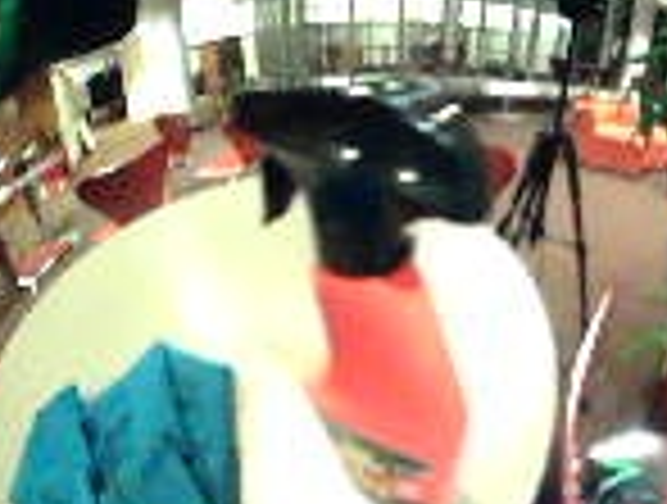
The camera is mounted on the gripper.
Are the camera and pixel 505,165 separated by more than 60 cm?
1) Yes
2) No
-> 1) Yes
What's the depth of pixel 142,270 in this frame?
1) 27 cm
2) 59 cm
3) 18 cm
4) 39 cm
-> 2) 59 cm
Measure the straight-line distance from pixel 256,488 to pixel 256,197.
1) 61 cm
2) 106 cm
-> 1) 61 cm
